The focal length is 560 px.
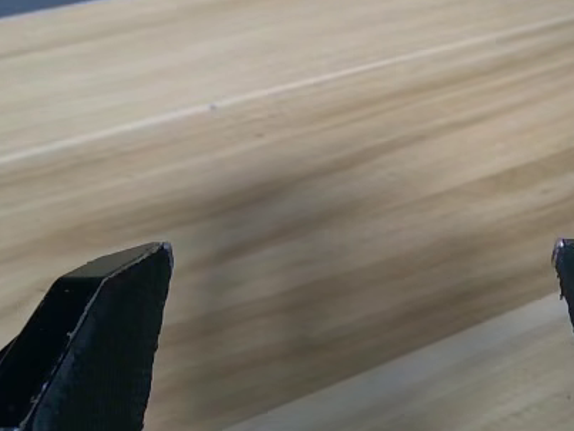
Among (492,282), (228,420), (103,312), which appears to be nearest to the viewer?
(103,312)

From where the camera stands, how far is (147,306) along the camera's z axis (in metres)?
0.093

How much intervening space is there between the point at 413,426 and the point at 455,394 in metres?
0.017

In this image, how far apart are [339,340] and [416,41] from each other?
0.168 metres

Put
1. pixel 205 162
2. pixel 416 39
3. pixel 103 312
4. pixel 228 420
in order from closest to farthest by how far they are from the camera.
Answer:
pixel 103 312
pixel 228 420
pixel 205 162
pixel 416 39

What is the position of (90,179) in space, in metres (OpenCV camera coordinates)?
(-0.079, -0.014, 0.229)

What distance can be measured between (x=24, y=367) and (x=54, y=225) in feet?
0.533

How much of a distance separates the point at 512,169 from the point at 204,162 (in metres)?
0.129

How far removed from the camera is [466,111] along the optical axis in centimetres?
25.3

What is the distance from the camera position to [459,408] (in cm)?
17.6

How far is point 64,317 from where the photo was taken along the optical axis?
71mm

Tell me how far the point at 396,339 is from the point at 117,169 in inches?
5.10

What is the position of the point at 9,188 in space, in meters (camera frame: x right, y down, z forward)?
(-0.110, -0.011, 0.226)

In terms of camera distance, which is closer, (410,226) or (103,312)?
(103,312)

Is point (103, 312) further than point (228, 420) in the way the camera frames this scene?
No

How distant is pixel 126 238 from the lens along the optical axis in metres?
0.213

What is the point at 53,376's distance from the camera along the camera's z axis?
6.4 cm

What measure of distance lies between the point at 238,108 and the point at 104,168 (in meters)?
0.064

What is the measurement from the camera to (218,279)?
20.3 centimetres

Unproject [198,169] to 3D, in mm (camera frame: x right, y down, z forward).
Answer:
(-36, -19, 233)

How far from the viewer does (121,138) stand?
24.3 centimetres

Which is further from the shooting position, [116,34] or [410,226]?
[116,34]

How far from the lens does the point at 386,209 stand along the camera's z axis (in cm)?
22.1
